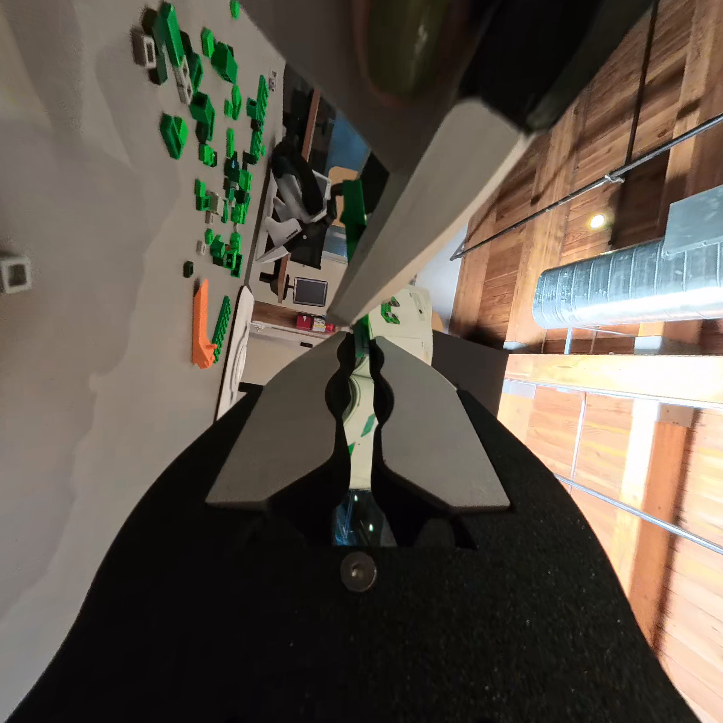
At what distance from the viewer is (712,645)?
1760mm

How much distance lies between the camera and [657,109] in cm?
257.2

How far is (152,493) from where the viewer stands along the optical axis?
65 millimetres

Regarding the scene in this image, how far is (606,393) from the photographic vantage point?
213.0 centimetres

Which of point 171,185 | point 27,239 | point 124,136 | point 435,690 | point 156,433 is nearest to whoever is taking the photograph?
point 435,690

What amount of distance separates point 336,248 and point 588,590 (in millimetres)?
4323

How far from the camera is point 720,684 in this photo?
1708mm

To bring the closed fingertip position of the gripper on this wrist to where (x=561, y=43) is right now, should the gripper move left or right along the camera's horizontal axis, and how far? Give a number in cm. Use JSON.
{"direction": "right", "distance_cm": 2.6}

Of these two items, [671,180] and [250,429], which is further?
[671,180]

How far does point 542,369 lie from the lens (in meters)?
2.545

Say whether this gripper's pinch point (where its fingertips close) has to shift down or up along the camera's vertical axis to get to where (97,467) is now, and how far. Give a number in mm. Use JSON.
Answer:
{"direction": "down", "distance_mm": 54}

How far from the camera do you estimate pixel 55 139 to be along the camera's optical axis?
0.077 meters

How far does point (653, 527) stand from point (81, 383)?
2.927 m

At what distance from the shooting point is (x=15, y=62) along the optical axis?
2.50 inches

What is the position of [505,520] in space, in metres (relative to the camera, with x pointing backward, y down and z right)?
(-0.061, 0.032, 0.029)

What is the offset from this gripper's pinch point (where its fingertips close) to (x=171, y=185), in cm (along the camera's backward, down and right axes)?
(-0.1, -7.4, -9.0)

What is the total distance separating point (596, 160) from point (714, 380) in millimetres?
2626

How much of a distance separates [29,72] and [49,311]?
2.16 inches

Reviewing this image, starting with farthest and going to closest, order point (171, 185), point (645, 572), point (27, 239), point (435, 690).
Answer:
point (645, 572) > point (171, 185) > point (27, 239) > point (435, 690)

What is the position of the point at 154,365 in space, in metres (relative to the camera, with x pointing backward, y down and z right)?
(-0.166, 0.002, -0.113)

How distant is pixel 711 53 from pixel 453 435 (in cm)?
355.7

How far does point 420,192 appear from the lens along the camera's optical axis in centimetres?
5.3

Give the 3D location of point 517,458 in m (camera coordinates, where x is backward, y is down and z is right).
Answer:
(-0.073, 0.023, 0.038)

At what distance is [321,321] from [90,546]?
7.965 feet

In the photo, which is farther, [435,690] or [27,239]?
[27,239]

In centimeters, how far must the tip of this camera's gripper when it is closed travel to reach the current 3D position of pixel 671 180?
307.9

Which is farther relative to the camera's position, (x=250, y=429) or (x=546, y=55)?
(x=250, y=429)
